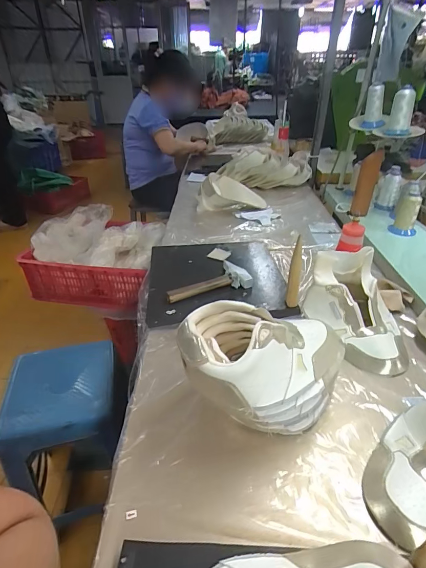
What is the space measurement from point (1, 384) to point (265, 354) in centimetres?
148.1

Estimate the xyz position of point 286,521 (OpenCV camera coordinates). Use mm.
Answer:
(82, 263, 370)

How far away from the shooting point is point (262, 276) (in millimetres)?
750

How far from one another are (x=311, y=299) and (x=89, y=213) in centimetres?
104.1

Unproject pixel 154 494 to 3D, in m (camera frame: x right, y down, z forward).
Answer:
(-0.068, 0.247, 0.391)

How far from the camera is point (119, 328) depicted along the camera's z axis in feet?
4.39

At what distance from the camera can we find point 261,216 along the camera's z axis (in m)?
1.05

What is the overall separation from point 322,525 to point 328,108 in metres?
1.39

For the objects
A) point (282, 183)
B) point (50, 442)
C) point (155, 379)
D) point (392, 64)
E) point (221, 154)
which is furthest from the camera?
point (221, 154)

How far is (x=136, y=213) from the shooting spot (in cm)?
180.7

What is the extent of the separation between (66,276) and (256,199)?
734 millimetres

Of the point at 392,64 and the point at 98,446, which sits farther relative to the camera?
the point at 98,446

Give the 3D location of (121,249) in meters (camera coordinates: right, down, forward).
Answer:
(-0.345, -0.130, 1.260)

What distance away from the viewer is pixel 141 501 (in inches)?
15.19

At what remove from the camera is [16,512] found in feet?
0.85

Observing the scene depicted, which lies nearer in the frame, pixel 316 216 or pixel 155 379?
pixel 155 379

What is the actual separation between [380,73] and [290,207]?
0.47 meters

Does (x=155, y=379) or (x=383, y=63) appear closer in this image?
(x=155, y=379)

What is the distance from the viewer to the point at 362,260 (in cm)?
63.9

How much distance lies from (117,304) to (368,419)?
99.0 cm

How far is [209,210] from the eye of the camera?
43.00 inches

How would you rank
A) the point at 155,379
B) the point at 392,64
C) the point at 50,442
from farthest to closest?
the point at 392,64, the point at 50,442, the point at 155,379

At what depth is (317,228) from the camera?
3.271 ft
